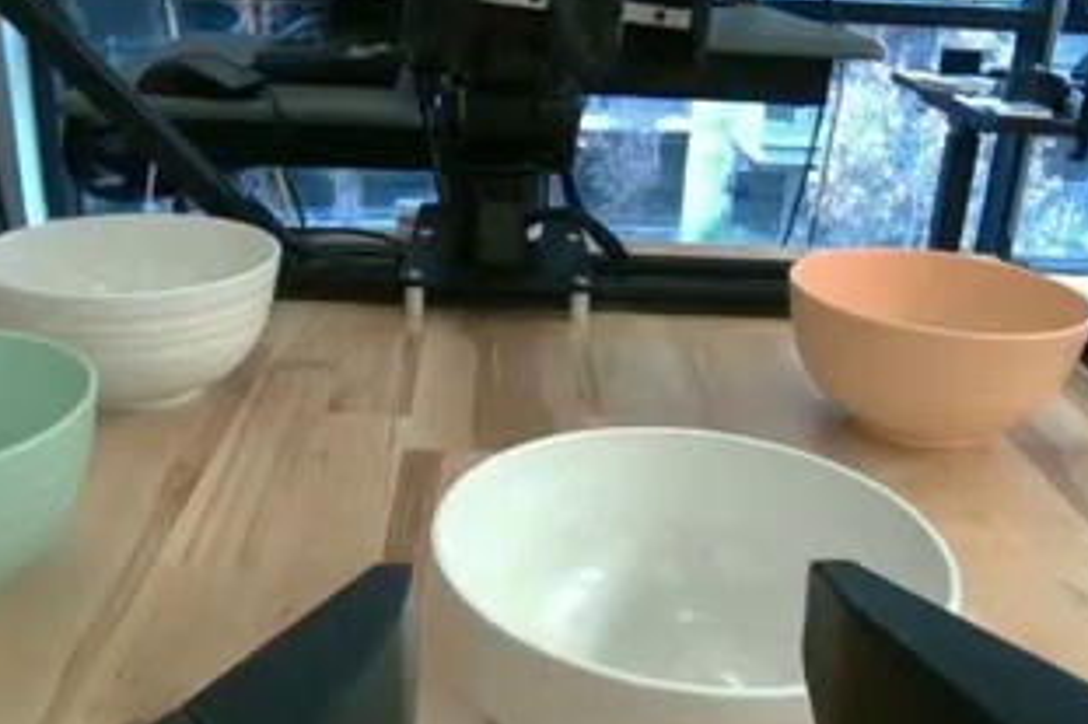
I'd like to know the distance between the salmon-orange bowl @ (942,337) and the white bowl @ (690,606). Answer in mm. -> 215 mm
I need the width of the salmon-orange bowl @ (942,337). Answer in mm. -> 130 mm
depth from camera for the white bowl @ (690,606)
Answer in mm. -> 386 mm
